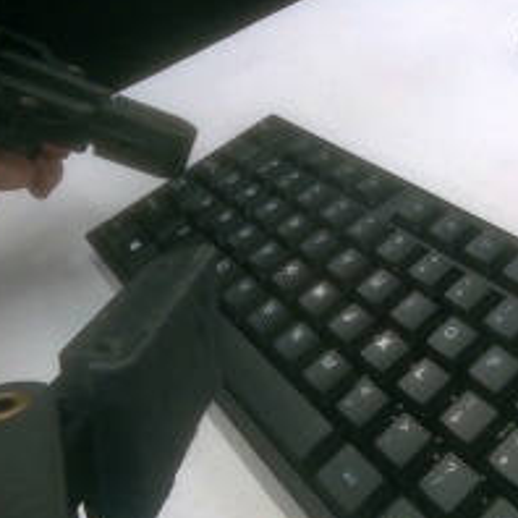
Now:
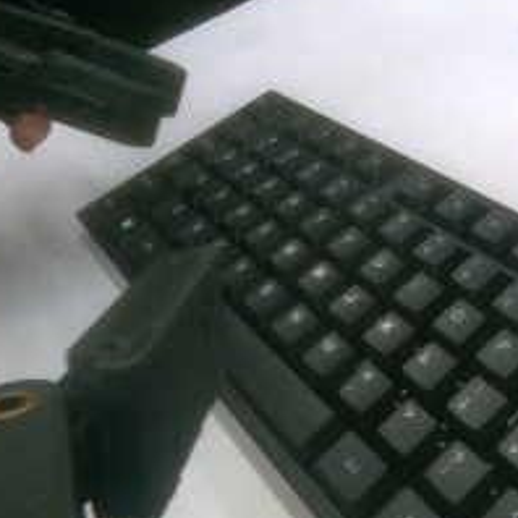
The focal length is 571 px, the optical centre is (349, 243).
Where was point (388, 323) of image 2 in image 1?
[385, 339]
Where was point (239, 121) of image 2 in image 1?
[242, 145]
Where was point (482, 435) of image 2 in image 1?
[474, 447]
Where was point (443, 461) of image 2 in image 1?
[436, 472]
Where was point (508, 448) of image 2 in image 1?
[498, 459]
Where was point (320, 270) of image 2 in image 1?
[320, 289]
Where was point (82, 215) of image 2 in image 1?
[91, 237]
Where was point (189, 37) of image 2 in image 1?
[195, 61]
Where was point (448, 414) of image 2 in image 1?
[442, 427]
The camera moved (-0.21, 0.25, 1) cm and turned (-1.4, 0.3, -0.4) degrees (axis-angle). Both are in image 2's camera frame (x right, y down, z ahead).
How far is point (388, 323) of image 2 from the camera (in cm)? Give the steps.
Same point in image 1: (385, 339)
Lens distortion: small
With the camera's turn undone = (385, 339) rotated by (1.4, -0.3, 0.4) degrees = (381, 325)
Shift in x = 381 - 388 = -7 px, too small to triangulate
Depth ≈ 19.3 cm
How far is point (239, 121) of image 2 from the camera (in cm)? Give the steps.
Same point in image 1: (242, 145)
Lens distortion: small
With the camera's turn undone = (242, 145) rotated by (1.4, -0.3, 0.4) degrees = (239, 130)
Shift in y = 130 - 121 = 9 px, too small to triangulate
Depth ≈ 30.9 cm
